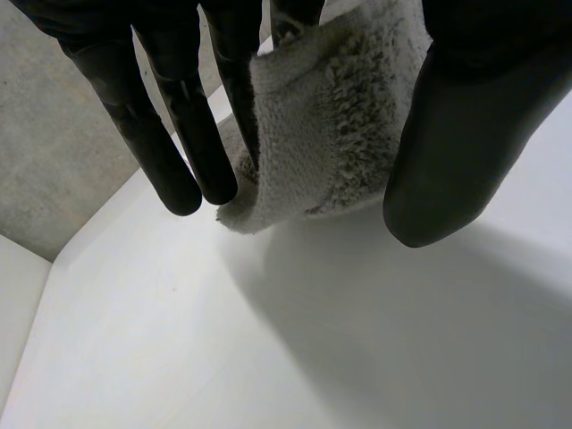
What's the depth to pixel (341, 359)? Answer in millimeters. 133 millimeters
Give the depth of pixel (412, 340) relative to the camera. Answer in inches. 4.8 inches
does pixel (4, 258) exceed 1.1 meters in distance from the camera Nope
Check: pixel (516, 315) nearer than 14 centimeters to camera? Yep
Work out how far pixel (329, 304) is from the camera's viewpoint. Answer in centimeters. 15.5 centimeters
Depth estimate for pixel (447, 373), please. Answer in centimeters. 10.9 centimeters
